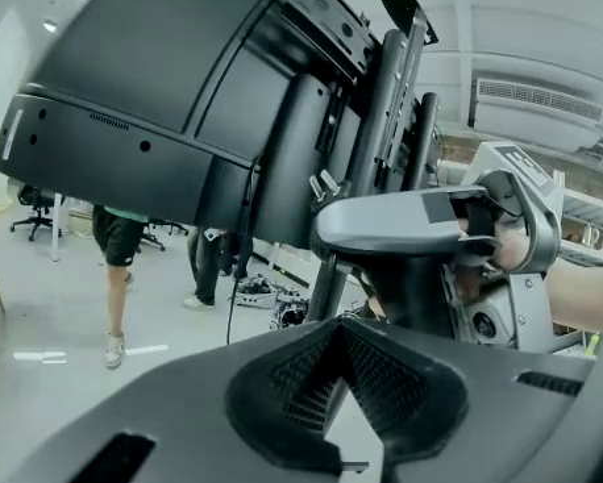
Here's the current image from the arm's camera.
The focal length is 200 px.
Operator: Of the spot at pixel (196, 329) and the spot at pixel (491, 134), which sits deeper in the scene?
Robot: That's the spot at pixel (491, 134).
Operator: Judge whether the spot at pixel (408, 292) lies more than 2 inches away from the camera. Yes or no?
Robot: Yes.
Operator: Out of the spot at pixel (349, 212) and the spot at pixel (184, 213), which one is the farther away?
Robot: I'd go with the spot at pixel (184, 213).
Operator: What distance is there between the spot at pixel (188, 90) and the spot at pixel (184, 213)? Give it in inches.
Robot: 8.0 inches or so.
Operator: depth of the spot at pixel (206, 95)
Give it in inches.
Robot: The camera is 10.9 inches from the spot at pixel (206, 95).
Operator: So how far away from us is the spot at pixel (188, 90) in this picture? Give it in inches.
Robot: The camera is 10.2 inches from the spot at pixel (188, 90).
